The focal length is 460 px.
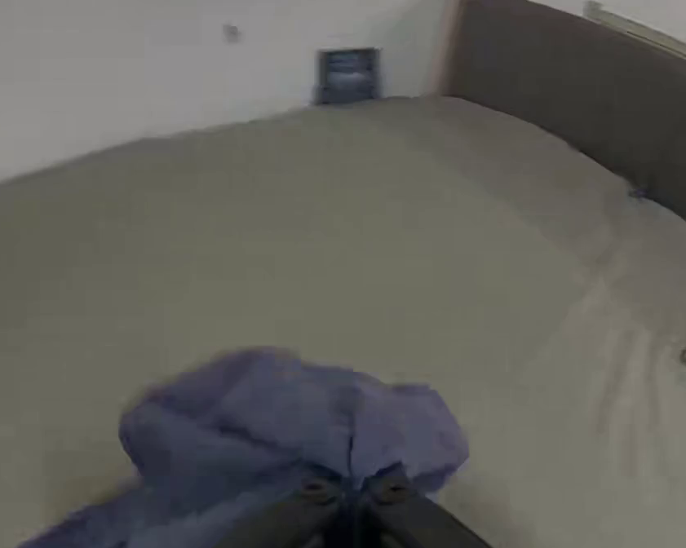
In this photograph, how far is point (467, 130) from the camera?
3.104 feet

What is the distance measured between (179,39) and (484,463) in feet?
2.96

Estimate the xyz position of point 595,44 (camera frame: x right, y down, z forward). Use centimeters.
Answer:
(50.9, -46.6, 77.4)

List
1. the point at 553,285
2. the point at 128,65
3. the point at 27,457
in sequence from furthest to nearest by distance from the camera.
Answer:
the point at 128,65
the point at 553,285
the point at 27,457

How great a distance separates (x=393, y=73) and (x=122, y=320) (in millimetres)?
982

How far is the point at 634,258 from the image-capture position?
62.8 centimetres

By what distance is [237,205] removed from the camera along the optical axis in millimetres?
675

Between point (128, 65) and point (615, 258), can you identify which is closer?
point (615, 258)

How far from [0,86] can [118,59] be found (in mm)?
240

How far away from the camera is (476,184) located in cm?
76.5

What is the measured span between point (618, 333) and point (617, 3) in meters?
1.72

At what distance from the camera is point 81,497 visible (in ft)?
1.03

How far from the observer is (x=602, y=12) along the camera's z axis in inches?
56.80

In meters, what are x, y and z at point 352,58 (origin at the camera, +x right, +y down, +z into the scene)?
(0.022, -0.538, 1.076)

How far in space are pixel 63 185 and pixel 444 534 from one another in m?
0.83

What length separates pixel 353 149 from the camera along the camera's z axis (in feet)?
2.81

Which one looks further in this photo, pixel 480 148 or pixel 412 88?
pixel 412 88

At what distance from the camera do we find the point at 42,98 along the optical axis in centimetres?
72.7

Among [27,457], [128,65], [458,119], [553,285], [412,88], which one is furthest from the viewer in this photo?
[412,88]

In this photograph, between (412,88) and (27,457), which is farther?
(412,88)

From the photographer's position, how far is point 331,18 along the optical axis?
979 millimetres

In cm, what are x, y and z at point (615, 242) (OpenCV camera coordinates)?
(43.3, -4.9, 65.4)

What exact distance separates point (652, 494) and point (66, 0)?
1118mm
